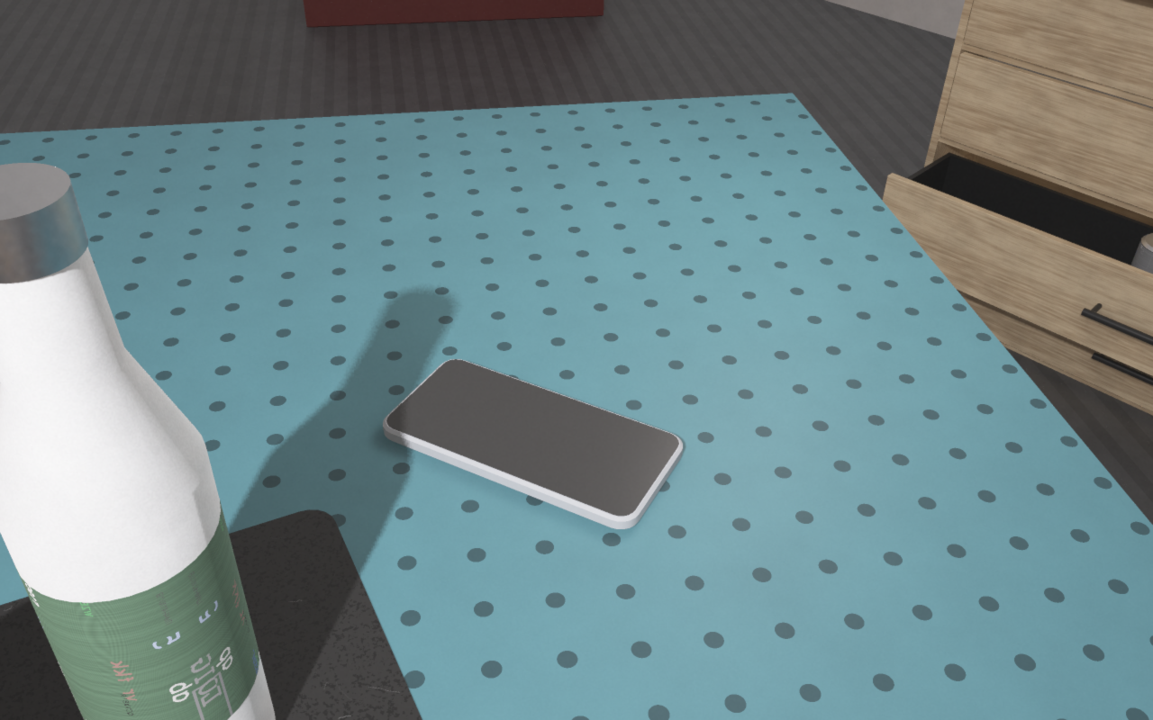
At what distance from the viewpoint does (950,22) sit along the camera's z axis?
9.624 feet

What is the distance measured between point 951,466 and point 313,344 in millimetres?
349

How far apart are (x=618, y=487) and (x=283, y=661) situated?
0.168 metres

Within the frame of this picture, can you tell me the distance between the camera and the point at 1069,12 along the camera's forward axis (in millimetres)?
1463

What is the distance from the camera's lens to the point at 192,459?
30.7 centimetres

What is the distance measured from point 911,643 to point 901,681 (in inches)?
0.83

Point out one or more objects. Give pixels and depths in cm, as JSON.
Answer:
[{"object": "phone", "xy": [537, 442], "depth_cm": 52.0}]

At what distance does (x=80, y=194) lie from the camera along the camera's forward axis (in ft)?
2.380

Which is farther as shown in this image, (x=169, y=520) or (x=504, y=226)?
(x=504, y=226)

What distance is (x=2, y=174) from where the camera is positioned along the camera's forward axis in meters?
0.261

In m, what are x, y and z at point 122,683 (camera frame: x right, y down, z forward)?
(-0.140, 0.100, 0.323)

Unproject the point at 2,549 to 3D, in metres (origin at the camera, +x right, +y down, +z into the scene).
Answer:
(-0.256, 0.084, 0.467)

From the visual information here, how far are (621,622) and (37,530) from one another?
9.35 inches

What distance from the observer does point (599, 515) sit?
0.483 metres

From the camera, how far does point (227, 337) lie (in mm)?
597

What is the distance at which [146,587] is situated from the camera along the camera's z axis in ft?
0.996

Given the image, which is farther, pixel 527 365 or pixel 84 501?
pixel 527 365

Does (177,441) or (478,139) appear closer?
(177,441)
